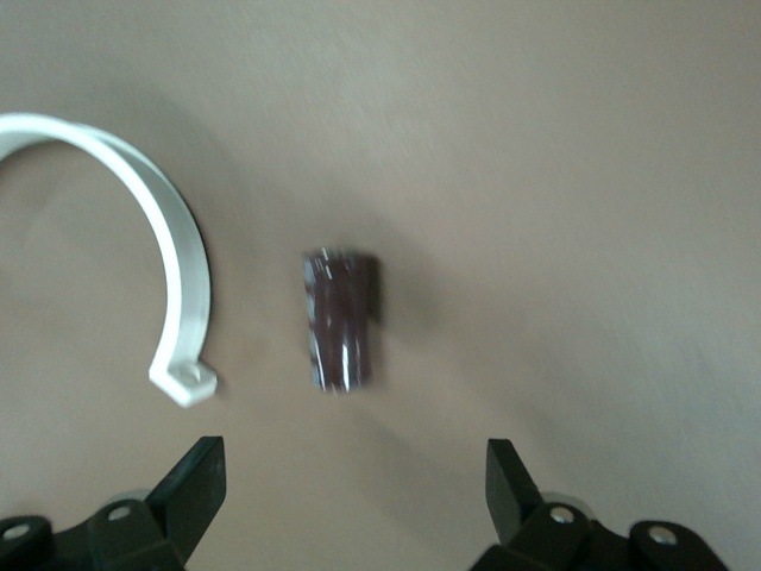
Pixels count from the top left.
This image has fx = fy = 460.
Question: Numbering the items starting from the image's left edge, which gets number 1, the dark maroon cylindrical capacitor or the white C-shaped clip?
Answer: the white C-shaped clip

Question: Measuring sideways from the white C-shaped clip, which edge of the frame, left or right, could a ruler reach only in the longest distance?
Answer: right

